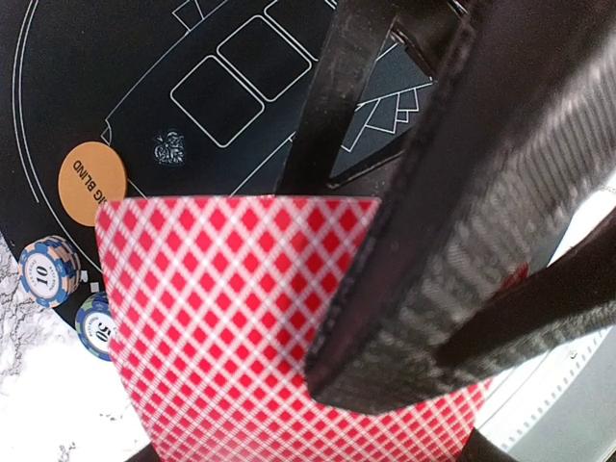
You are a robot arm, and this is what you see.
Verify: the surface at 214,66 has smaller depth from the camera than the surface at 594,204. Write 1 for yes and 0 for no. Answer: 1
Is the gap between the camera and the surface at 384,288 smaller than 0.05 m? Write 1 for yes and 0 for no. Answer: 1
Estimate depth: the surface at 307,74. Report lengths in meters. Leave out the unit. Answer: 0.163
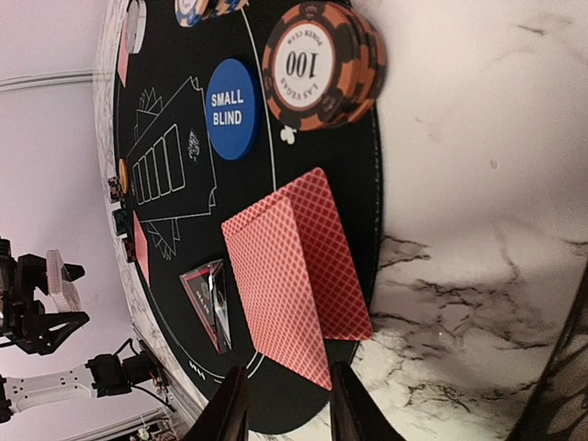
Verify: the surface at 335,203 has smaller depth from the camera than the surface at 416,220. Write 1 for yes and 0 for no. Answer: 0
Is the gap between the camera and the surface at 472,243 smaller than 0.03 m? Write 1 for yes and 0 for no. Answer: 0
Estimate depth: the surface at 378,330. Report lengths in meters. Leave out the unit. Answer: 0.102
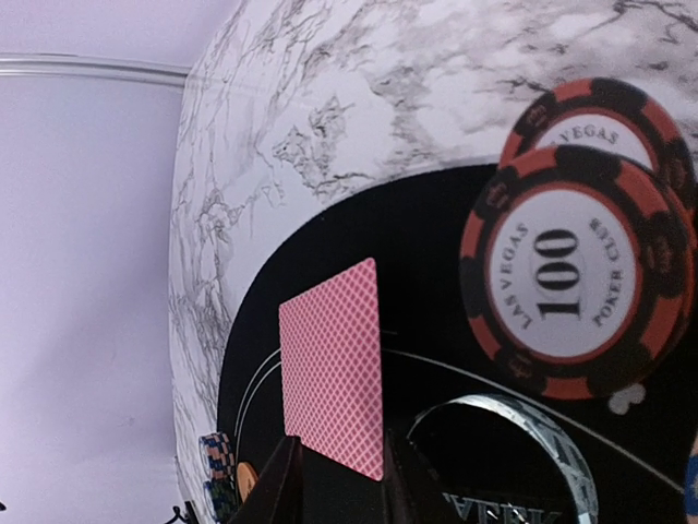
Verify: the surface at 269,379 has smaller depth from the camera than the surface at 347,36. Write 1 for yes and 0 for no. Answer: 0
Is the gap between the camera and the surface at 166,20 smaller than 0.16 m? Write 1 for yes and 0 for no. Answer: 0
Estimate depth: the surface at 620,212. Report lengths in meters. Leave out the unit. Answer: 0.042
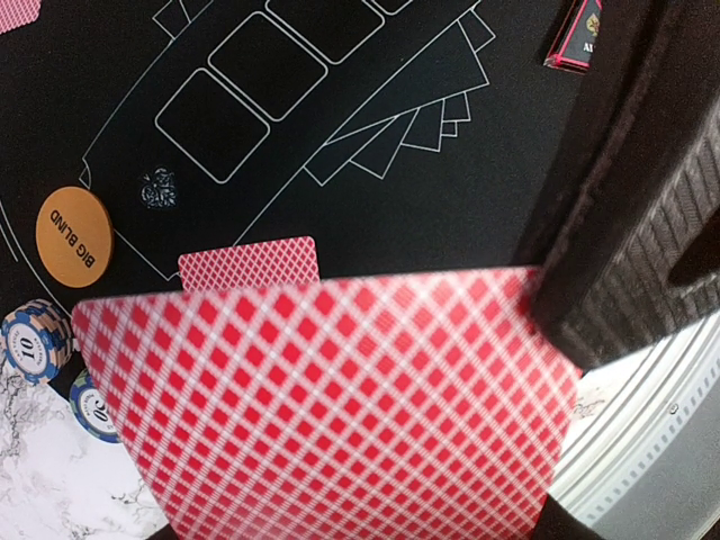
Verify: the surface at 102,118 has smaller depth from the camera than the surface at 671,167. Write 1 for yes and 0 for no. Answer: 0
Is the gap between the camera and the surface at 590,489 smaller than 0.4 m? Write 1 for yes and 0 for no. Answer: 1
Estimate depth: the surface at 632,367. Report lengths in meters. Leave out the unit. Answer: 0.212
